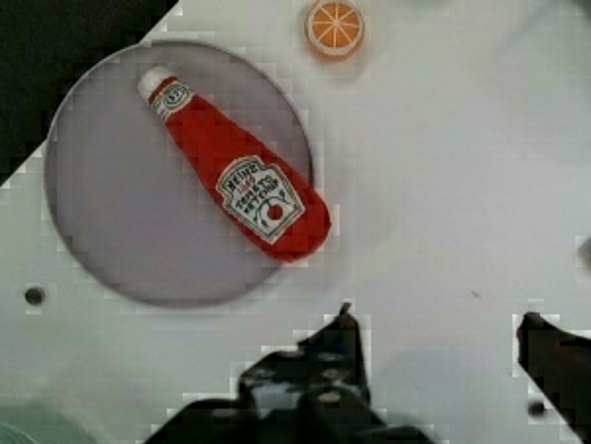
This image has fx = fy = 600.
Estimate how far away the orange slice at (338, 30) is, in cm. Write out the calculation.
Physical span ≈ 4.8 cm
Edges: (307, 30), (362, 30)
Span in pixels = 362 - 307 = 55 px
Distance = focal length · physical span / span in pixels = 600 · 4.8 / 55 = 52.4 cm
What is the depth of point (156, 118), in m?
0.533
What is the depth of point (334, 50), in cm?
53.5
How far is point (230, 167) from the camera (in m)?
0.500
